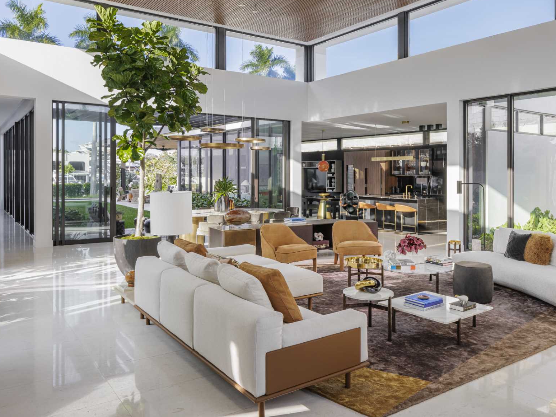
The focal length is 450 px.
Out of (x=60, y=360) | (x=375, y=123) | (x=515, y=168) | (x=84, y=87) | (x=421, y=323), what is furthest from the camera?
(x=375, y=123)

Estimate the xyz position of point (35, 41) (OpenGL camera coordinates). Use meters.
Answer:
(-8.49, 5.88, -16.28)

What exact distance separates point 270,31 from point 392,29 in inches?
116

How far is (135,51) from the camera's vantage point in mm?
5131

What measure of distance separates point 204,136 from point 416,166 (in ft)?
22.5

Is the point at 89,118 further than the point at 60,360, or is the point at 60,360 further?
the point at 89,118

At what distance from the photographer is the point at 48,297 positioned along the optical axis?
220 inches

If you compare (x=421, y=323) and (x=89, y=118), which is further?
(x=89, y=118)

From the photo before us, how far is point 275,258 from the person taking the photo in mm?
6456

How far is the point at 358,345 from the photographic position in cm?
309

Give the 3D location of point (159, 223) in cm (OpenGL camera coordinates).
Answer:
(-120, -15, -472)

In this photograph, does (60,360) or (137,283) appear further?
(137,283)

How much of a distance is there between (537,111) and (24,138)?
1126 centimetres

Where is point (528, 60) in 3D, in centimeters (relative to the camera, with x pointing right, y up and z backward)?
(424, 252, -746)

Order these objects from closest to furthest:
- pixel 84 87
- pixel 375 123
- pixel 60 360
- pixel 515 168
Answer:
pixel 60 360 < pixel 515 168 < pixel 84 87 < pixel 375 123

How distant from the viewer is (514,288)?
5.60 m

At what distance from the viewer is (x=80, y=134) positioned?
387 inches

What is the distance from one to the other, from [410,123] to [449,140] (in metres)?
4.55

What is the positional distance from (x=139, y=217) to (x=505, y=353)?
14.2ft

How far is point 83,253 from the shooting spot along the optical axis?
8782mm

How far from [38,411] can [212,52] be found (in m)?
9.84

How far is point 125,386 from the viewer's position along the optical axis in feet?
10.5

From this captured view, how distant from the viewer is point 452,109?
8688mm
